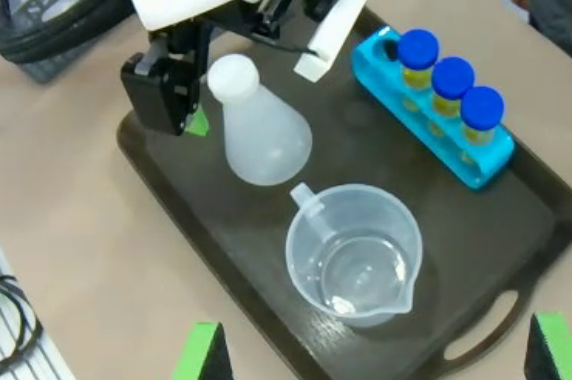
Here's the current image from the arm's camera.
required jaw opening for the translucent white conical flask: 6.1 cm
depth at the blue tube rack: 51.9 cm
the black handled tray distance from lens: 49.7 cm
